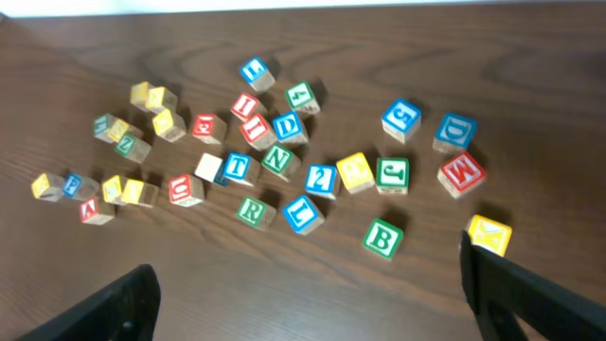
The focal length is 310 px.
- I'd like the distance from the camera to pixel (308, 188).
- About 32.9 centimetres.
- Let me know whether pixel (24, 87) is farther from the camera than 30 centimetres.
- Yes.
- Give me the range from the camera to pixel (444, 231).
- About 30.3 centimetres.
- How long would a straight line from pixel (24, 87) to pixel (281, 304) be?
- About 69.0 centimetres.
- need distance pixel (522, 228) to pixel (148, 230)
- About 43.6 centimetres.
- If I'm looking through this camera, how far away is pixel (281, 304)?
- About 33.3 centimetres.
